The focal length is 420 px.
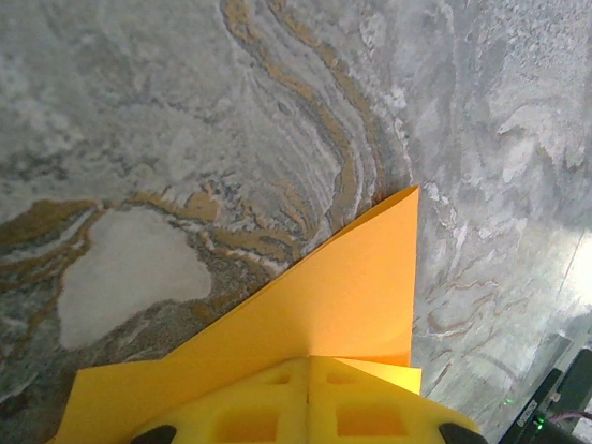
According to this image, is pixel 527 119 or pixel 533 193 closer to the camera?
pixel 527 119

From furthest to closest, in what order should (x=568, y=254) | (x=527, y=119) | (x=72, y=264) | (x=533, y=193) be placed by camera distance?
(x=568, y=254), (x=533, y=193), (x=527, y=119), (x=72, y=264)

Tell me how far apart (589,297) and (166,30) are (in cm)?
55.2

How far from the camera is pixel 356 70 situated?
0.07m

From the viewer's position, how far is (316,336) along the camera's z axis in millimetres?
89

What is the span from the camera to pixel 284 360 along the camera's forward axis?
0.277ft

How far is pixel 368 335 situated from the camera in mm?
102

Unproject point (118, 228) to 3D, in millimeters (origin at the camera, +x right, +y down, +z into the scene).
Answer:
(-22, 1, 51)

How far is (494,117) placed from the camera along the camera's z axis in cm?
11.7

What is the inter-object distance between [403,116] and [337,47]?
1.00 inches

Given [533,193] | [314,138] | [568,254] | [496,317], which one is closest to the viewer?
[314,138]

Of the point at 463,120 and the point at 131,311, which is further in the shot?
the point at 463,120

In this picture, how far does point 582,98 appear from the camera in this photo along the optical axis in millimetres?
170

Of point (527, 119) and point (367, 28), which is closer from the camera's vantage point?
point (367, 28)

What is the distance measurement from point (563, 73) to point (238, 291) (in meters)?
0.14

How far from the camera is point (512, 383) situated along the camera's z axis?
307 mm

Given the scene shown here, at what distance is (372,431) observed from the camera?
72 millimetres

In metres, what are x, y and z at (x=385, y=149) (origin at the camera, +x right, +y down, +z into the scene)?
(0.018, -0.015, 0.085)

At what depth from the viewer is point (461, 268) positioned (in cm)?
14.2

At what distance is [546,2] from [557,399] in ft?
1.68

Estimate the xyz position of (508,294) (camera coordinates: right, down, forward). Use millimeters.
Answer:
(103, 35, 202)

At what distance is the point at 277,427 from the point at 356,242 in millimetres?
39

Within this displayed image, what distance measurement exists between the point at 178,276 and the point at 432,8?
6.7 cm
